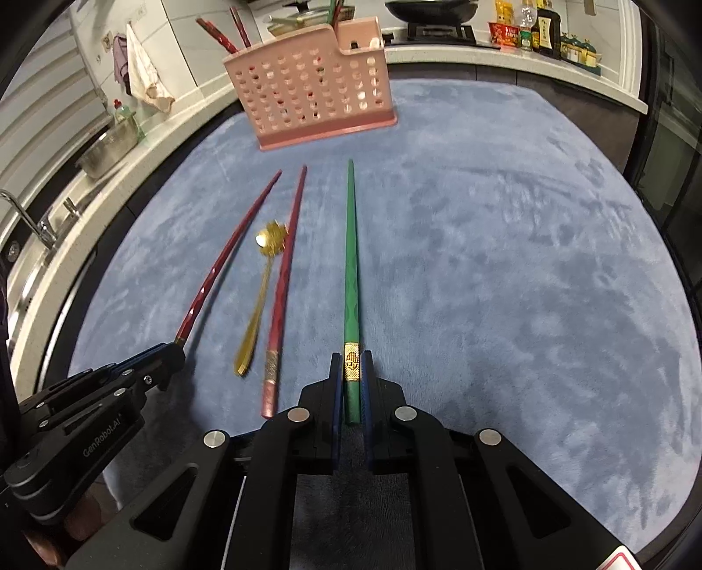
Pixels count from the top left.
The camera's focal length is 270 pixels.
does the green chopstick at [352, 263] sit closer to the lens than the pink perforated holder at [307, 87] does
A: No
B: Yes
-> B
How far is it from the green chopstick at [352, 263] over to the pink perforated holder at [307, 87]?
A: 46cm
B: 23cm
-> B
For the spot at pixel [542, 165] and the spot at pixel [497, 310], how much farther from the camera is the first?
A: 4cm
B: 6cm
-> B
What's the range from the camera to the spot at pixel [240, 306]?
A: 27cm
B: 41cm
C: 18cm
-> C
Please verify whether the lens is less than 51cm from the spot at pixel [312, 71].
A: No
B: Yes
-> B
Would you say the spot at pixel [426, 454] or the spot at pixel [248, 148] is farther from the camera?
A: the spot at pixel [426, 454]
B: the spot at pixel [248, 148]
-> B
